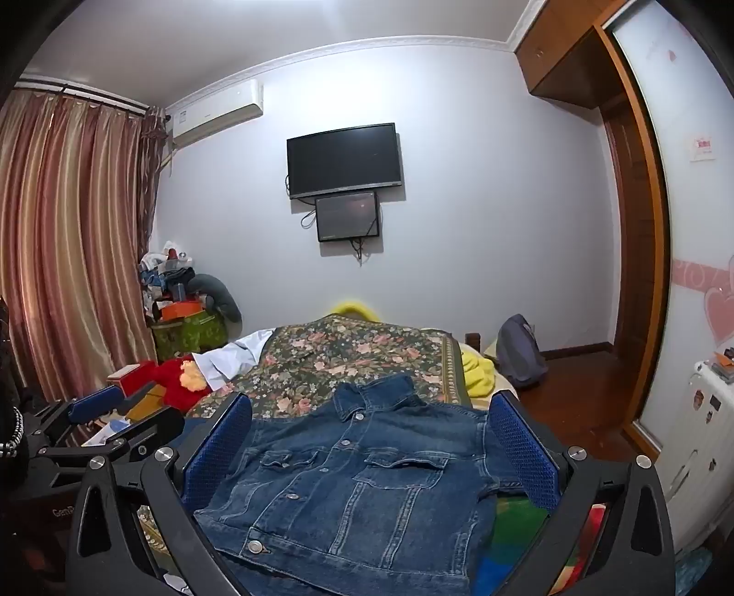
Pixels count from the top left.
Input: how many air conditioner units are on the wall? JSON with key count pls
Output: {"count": 1}
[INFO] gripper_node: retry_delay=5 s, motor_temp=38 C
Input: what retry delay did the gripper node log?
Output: 5 s
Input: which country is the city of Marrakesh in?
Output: Marrakesh is in Morocco.
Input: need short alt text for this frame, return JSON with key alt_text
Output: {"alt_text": "Two gripper fingers in front of a denim jacket laid out in a bedroom"}
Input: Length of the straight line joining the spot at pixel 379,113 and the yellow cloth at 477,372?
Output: Around 5.7ft, point to point.
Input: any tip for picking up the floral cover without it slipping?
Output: pinch a thick fold, lift slowly
